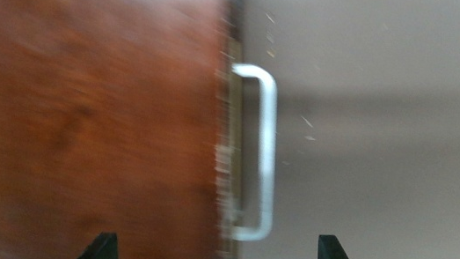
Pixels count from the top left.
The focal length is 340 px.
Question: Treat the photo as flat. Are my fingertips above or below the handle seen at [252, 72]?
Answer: Below.

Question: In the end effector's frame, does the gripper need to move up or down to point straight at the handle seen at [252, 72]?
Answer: Up.

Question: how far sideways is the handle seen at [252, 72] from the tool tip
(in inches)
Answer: 0.9 in to the right.

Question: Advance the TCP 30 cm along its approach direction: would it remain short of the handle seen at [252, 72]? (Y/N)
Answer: N.

